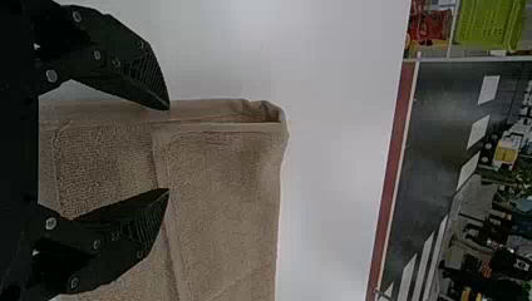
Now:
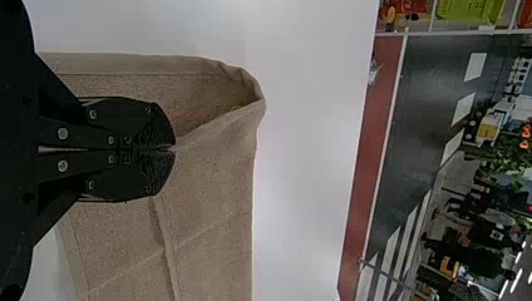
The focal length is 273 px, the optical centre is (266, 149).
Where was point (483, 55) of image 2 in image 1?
[496, 78]
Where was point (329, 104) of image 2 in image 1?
[355, 139]
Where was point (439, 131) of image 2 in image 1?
[454, 154]
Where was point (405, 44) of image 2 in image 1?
[418, 69]
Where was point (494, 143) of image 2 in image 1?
[513, 167]
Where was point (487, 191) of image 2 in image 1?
[508, 217]
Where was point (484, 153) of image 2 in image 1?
[503, 177]
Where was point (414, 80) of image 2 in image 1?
[427, 104]
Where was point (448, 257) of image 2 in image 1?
[469, 288]
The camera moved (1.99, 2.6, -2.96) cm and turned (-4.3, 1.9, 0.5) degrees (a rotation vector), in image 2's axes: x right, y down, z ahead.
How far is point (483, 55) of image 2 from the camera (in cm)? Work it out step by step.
Match in image 1: (496, 78)
Lens distortion: small
With the camera's turn undone = (496, 78) rotated by (4.3, -1.9, -0.5) degrees = (485, 56)
Shift in x = 485 - 483 = 2 px, too small to triangulate
Depth by eye: about 597.8 cm
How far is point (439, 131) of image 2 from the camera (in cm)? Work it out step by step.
Match in image 1: (454, 154)
Lens distortion: small
With the camera's turn undone = (454, 154) rotated by (4.3, -1.9, -0.5) degrees = (441, 132)
Shift in x = 441 - 439 = 2 px, too small to triangulate
Depth by eye: about 480.1 cm
